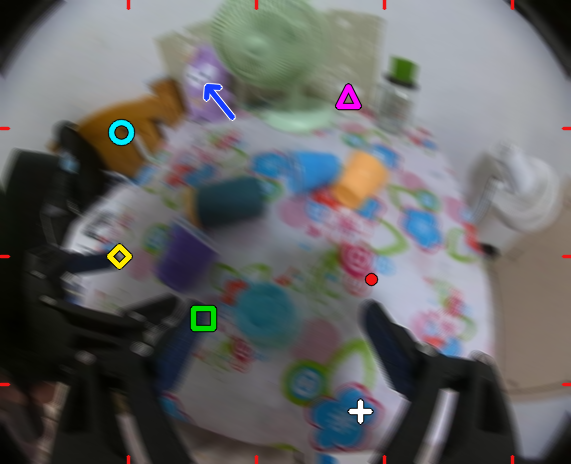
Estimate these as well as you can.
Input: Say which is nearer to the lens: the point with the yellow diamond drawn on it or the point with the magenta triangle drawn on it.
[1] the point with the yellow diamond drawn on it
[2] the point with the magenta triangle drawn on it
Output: 1
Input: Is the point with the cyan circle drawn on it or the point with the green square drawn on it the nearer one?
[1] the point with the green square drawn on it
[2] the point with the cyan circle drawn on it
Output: 1
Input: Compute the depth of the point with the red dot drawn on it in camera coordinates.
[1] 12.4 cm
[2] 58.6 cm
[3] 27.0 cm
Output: 3
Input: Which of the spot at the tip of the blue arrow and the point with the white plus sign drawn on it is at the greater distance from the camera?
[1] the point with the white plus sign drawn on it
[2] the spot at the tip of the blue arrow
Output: 2
